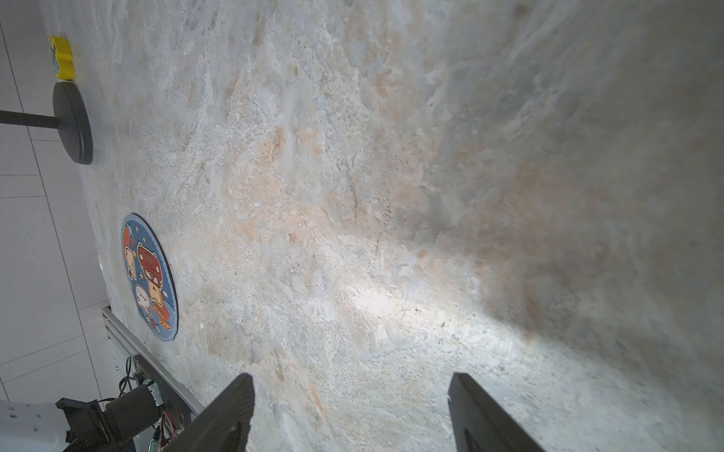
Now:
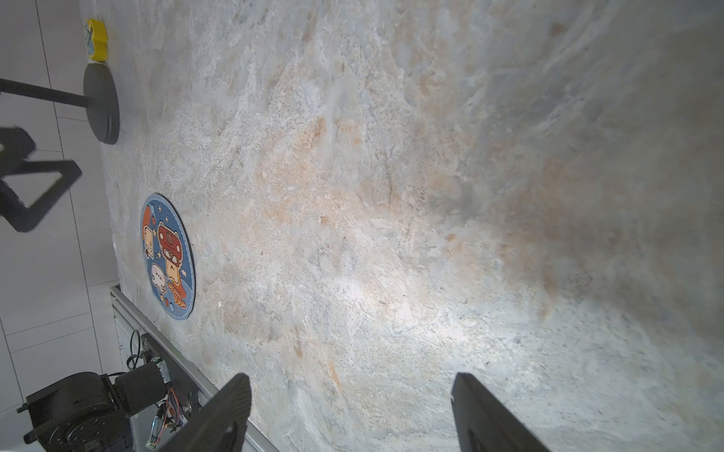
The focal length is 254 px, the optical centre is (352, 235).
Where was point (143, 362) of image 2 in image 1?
[135, 384]
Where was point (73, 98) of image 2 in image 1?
[44, 120]
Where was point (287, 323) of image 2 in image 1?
[266, 346]
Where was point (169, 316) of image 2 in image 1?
[157, 337]
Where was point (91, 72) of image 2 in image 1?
[58, 92]
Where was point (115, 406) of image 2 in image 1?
[107, 437]
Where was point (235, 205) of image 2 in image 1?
[206, 223]
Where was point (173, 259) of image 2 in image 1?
[154, 280]
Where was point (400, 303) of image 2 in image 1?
[376, 325]
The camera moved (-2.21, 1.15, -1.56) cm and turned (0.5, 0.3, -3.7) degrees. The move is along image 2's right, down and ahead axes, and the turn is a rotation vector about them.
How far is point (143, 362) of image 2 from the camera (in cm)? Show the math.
Match in image 1: (135, 384)
Lens distortion: small, but non-square pixels can throw off triangulation
Estimated depth ~ 49.3 cm
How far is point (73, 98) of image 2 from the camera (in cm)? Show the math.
Match in image 1: (44, 120)
Lens distortion: small, but non-square pixels can throw off triangulation
Estimated depth ~ 40.6 cm
